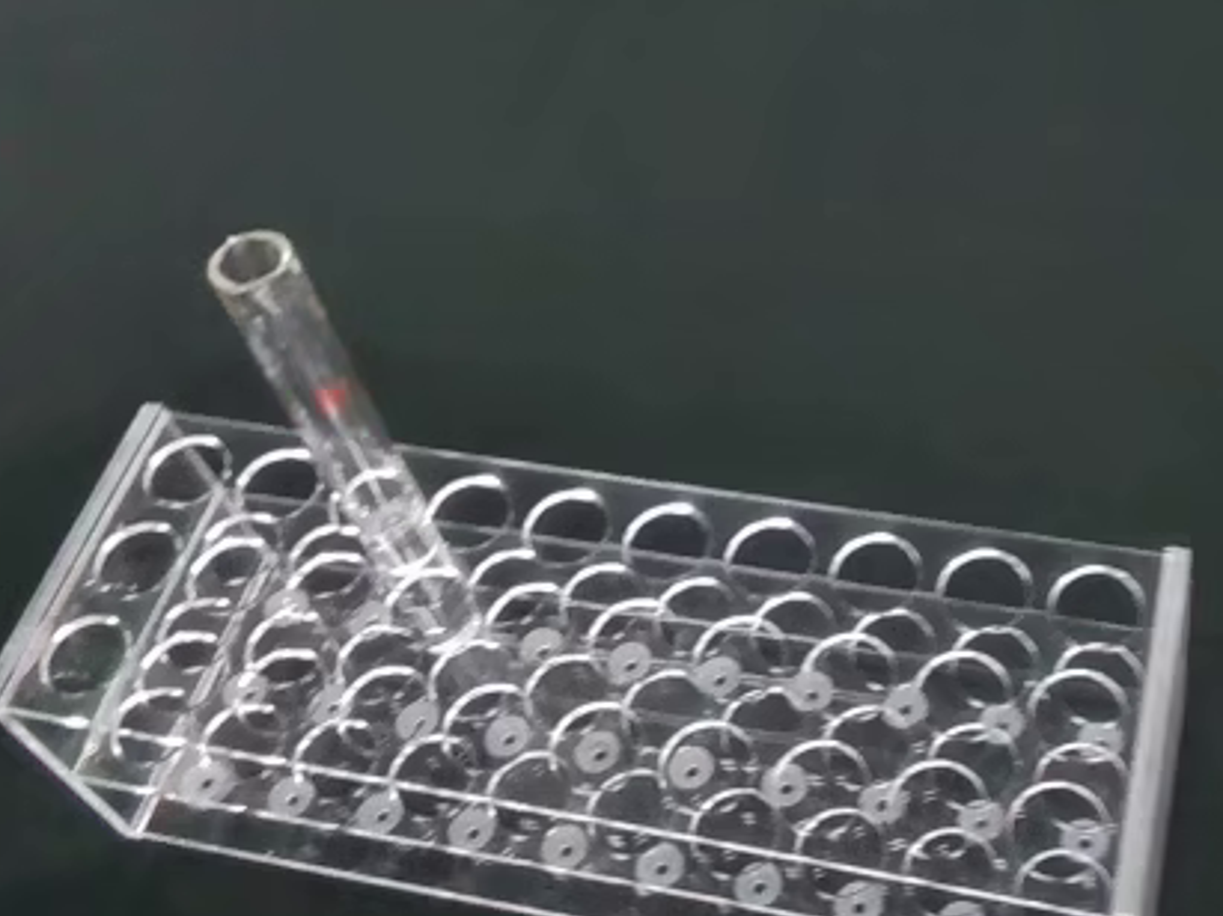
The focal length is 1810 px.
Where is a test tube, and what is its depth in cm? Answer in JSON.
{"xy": [257, 281], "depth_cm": 34.6}
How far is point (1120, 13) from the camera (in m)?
0.585
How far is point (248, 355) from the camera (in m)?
0.536
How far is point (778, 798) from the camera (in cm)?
43.1
